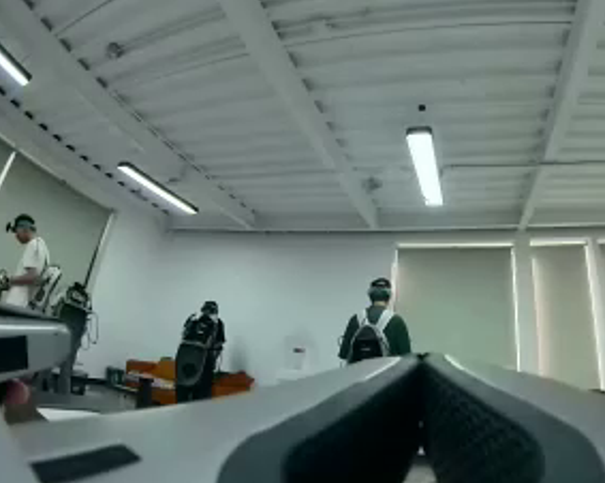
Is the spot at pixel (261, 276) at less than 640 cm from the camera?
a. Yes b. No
a

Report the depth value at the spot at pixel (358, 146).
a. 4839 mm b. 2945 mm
b

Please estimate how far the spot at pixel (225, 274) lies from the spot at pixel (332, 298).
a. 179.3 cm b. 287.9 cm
a

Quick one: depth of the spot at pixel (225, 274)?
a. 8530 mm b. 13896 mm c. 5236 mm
c

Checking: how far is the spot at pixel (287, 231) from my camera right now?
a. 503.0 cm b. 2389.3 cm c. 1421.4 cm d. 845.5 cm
a

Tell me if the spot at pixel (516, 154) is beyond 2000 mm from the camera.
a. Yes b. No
a

